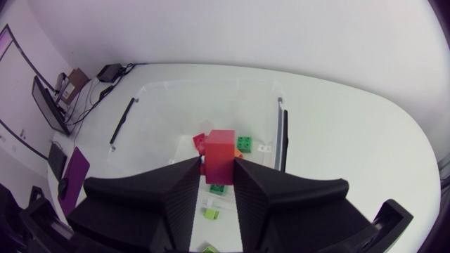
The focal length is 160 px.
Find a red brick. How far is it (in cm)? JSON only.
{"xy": [219, 154], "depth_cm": 10.0}
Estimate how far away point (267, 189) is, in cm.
4.7
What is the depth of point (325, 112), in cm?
35.3
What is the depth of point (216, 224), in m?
0.286
